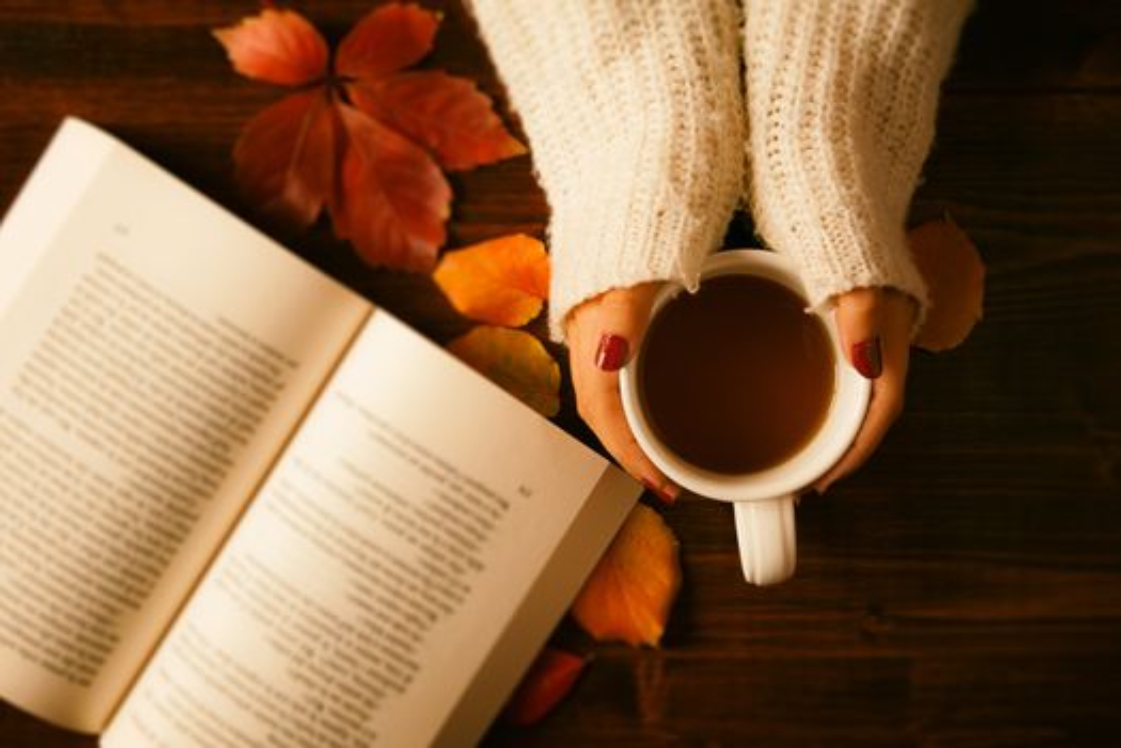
### What's the range from the camera to the white ceramic mug (inches)?
22.7

### What's the as-the-crow-flies distance from the white ceramic mug seen at (x=782, y=477) to the point at (x=1, y=580) (inches)?
12.3

### Is the point at (x=921, y=471) more distant from the camera than 50 inches?
no

### Can you tell how far the point at (x=1, y=580) is from the camera (inches)?
25.2

